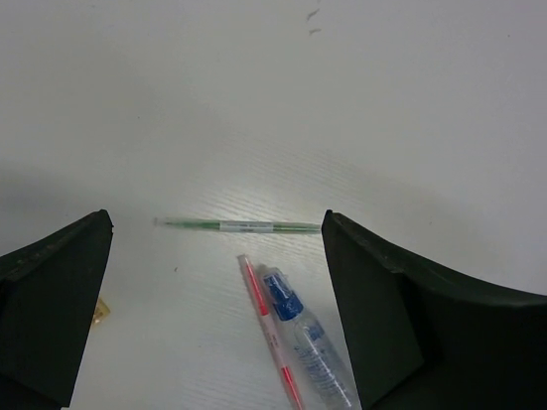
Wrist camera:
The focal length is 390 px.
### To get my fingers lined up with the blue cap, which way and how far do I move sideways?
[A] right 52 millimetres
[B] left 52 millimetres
[A] right 52 millimetres

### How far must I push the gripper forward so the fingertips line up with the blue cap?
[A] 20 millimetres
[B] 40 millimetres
[B] 40 millimetres

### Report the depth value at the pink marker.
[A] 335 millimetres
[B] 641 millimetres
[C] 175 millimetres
[A] 335 millimetres

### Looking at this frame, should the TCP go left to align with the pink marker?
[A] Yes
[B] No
[B] No

